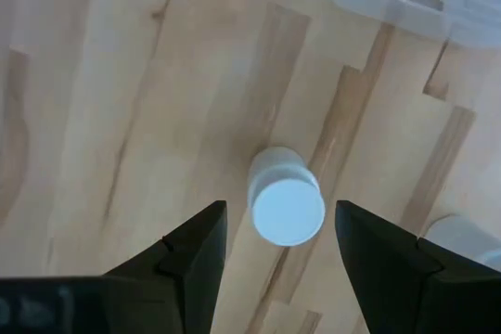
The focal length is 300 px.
<question>how far forward must the claw go to be level with the white pill bottle located at column 286, row 206
Use mm. Roughly is fine. Number only.</question>
<answer>33</answer>
